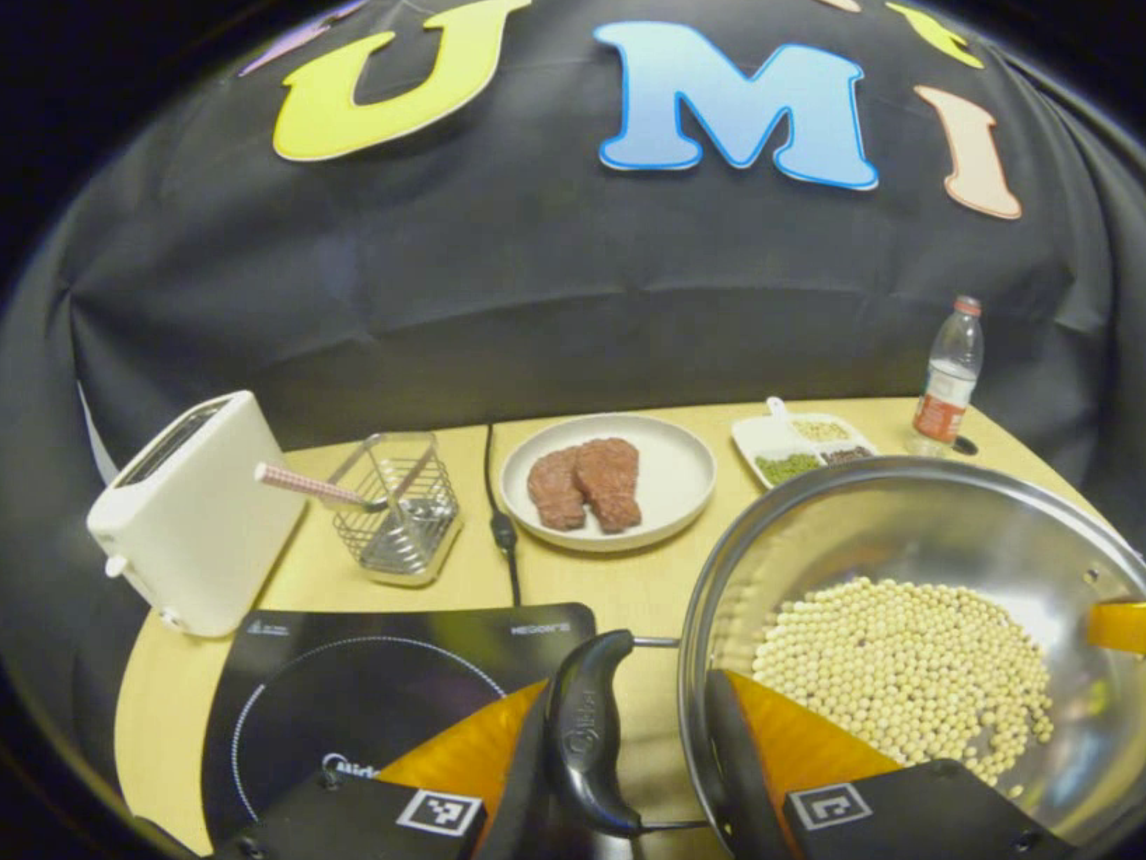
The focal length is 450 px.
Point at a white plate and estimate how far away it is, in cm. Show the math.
Position in the image: (674, 485)
Opposite edges: (499, 482), (713, 482)
Span in pixels = 713 - 499 = 214 px
Real span ≈ 20.1 cm
Distance = focal length * real span / span in pixels = 450 * 20.1 / 214 = 42.3 cm
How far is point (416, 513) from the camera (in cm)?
35.8
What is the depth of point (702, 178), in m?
0.393
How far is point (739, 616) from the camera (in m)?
0.185
